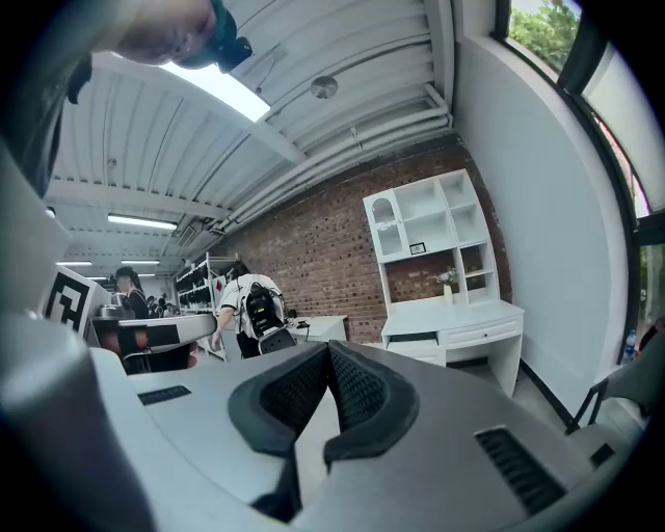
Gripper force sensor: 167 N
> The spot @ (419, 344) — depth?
Roughly 0.97 m.
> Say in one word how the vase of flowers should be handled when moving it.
Gently
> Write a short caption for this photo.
A gripper's view of a workspace with a white desk and hutch against a brick wall.
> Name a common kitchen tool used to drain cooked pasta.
A colander
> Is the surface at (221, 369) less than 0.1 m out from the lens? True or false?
True
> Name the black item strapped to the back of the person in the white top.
A backpack
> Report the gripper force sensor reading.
167 N
